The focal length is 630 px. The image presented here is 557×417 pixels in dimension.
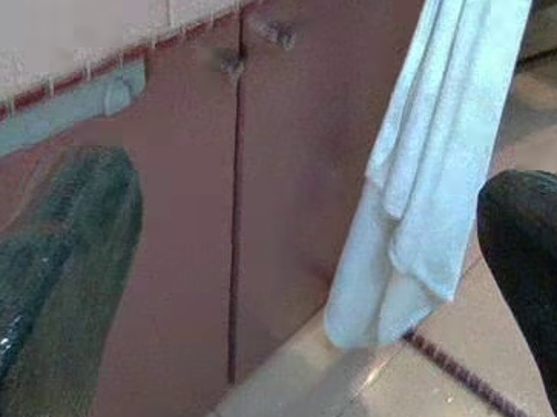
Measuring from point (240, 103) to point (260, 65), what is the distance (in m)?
0.035

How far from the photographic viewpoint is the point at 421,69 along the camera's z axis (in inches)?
21.94

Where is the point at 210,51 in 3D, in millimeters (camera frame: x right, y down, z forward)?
(-47, -110, 424)

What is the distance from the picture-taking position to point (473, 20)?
20.16 inches

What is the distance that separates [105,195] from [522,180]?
0.215 feet

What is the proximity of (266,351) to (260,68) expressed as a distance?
547mm

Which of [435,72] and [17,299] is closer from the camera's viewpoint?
[17,299]

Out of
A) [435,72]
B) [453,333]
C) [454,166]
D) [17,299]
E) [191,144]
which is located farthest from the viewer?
[453,333]

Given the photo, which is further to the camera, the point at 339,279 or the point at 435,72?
the point at 339,279

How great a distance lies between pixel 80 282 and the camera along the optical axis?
0.074 metres

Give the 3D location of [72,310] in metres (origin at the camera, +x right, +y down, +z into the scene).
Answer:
(-0.024, 0.012, 0.072)

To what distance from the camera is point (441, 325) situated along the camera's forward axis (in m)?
0.972

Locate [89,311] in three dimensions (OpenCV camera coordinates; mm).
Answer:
(-24, 13, 78)

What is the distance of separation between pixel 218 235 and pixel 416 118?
220 mm

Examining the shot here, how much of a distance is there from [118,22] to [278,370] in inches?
27.96

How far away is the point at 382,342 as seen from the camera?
2.897 feet

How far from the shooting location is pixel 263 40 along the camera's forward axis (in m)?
0.462

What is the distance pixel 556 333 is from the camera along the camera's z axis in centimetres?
8.3

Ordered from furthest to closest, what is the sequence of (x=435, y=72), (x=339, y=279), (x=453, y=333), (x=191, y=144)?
1. (x=453, y=333)
2. (x=339, y=279)
3. (x=435, y=72)
4. (x=191, y=144)

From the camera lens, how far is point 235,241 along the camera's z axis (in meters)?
0.639

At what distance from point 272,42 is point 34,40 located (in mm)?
238

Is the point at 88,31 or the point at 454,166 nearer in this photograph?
the point at 88,31

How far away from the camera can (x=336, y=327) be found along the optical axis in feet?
2.910
